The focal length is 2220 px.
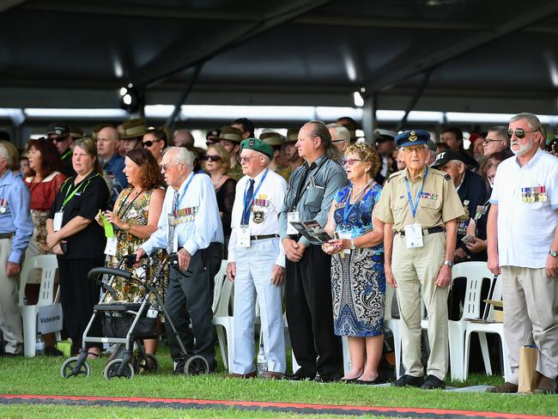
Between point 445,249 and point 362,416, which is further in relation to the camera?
point 445,249

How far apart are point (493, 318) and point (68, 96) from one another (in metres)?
24.4

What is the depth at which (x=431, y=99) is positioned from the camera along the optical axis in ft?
147

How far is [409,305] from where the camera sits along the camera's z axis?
14820 millimetres

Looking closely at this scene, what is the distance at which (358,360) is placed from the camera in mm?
15680

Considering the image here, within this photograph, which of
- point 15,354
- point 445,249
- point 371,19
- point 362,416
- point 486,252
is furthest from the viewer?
point 371,19

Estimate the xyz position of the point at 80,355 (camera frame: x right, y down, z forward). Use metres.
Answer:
(-1.49, 1.09, 16.62)

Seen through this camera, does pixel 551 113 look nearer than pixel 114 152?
No

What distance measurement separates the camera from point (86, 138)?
19969 millimetres

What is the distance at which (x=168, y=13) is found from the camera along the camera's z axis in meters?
32.5

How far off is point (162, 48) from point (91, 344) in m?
17.3

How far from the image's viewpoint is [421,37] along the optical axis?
37812mm

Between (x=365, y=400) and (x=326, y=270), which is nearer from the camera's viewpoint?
(x=365, y=400)

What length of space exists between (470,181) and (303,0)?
15252mm

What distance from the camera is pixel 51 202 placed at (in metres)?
21.2

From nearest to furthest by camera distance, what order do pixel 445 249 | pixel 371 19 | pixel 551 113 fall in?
pixel 445 249
pixel 371 19
pixel 551 113

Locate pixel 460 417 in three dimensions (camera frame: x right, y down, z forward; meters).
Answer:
(0.97, 1.11, 11.82)

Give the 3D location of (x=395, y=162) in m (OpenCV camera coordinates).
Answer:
(1.17, -0.47, 22.23)

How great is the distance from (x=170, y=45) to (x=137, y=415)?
79.9 ft

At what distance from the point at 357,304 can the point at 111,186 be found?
5247mm

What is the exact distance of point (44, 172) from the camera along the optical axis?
21187mm

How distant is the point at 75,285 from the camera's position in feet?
63.7

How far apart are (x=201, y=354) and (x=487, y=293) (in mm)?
2273
